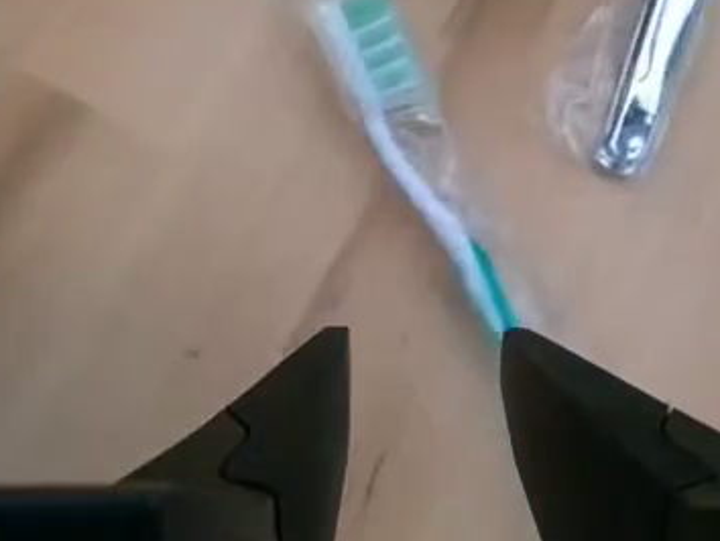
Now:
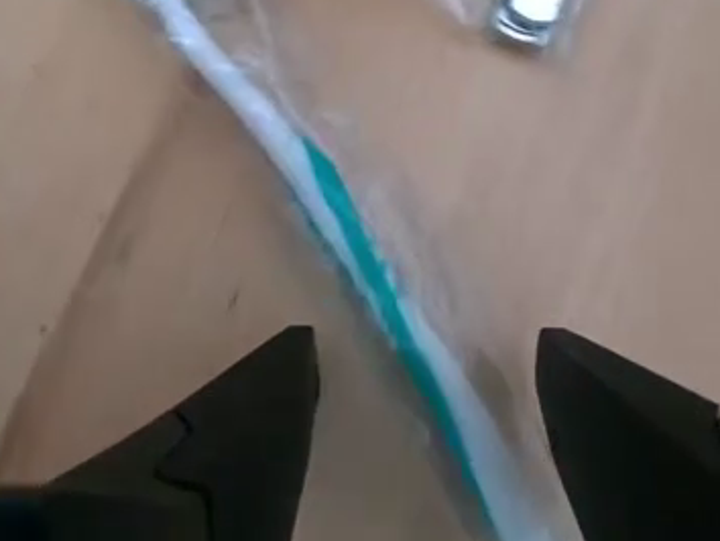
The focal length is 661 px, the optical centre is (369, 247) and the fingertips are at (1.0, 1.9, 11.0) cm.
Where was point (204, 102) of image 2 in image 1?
[394, 204]
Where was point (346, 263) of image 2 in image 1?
[493, 326]
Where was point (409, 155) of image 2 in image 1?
[537, 251]
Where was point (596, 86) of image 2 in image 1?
[668, 206]
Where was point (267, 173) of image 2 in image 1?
[438, 255]
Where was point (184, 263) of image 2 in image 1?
[374, 313]
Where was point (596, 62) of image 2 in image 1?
[670, 188]
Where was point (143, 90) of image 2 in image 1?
[352, 191]
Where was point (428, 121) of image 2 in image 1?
[549, 227]
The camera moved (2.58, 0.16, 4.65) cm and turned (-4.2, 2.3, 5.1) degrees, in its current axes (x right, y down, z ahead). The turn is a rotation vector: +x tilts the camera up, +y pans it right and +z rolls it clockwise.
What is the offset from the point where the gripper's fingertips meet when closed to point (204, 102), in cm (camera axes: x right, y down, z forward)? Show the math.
In image 1: (394, 204)
Lens distortion: small
With the camera's turn undone = (394, 204) rotated by (4.2, -2.3, -5.1) degrees = (361, 154)
Parallax in x = 361 - 204 = 157 px
Pixels from centre = 361 - 369 = -8 px
Depth = (focal length * move right - pixels from centre * move ahead) / parallax = (661 * 2.58 - (-8) * 4.65) / 157 = (1705.38 - (-37.2)) / 157 = 1742.58 / 157 = 11.1 cm
Right of the camera = (x - centre x) * depth / focal length = (204 - 369) * 11.1 / 661 = -2.8 cm
Down from the camera = (y - centre y) * depth / focal length = (102 - 247) * 11.1 / 661 = -2.4 cm
Offset = (right, down, depth) - fingertips = (-2.8, -2.4, 11.1) - (1.0, 1.9, 11.0) = (-3.8, -4.3, 0.1) cm
Is that point where the fingertips would close? no
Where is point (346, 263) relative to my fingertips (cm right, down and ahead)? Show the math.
In image 1: (493, 326)
Lens distortion: small
With the camera's turn undone = (493, 326) rotated by (4.2, -2.3, -5.1) degrees = (469, 267)
Parallax in x = 469 - 346 = 123 px
Pixels from centre = 469 - 369 = 100 px
Depth = (focal length * move right - pixels from centre * move ahead) / parallax = (661 * 2.58 - 100 * 4.65) / 123 = (1705.38 - 465) / 123 = 1240.38 / 123 = 10.1 cm
Right of the camera = (x - centre x) * depth / focal length = (346 - 369) * 10.1 / 661 = -0.4 cm
Down from the camera = (y - centre y) * depth / focal length = (263 - 247) * 10.1 / 661 = 0.2 cm
Offset = (right, down, depth) - fingertips = (-0.4, 0.2, 10.1) - (1.0, 1.9, 11.0) = (-1.4, -1.7, -0.9) cm
Is that point where the fingertips would close? no
